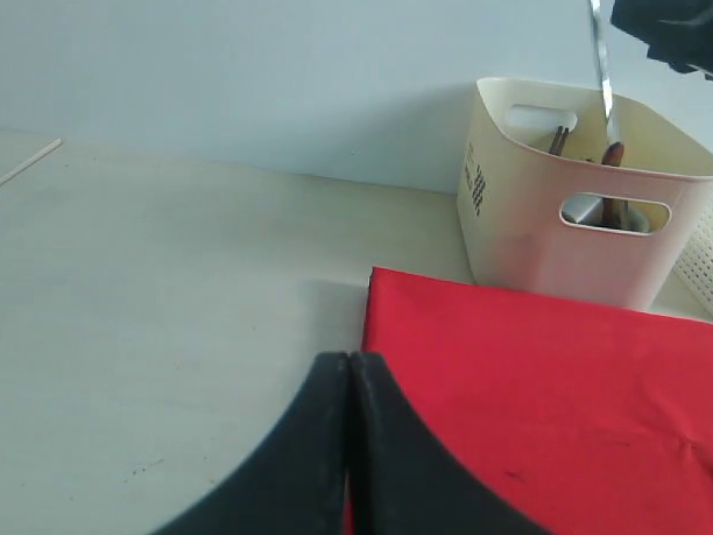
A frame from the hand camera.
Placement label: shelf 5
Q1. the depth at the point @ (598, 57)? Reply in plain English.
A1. Looking through the camera, the point @ (598, 57) is about 22.7 inches away.

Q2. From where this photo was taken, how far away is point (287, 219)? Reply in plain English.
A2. The distance from the camera to point (287, 219) is 23.1 inches.

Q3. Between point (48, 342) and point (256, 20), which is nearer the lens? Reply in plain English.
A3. Between point (256, 20) and point (48, 342), the one that comes first in depth is point (48, 342).

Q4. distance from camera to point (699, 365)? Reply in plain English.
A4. Seen from the camera, point (699, 365) lies at a depth of 17.3 inches.

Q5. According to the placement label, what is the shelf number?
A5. The shelf number is 5.

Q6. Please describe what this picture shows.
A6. The picture shows a pale tabletop with a red cloth-like item lying on it, a cream bin holding several utensil-like objects behind it, and dark gripper parts in the foreground.

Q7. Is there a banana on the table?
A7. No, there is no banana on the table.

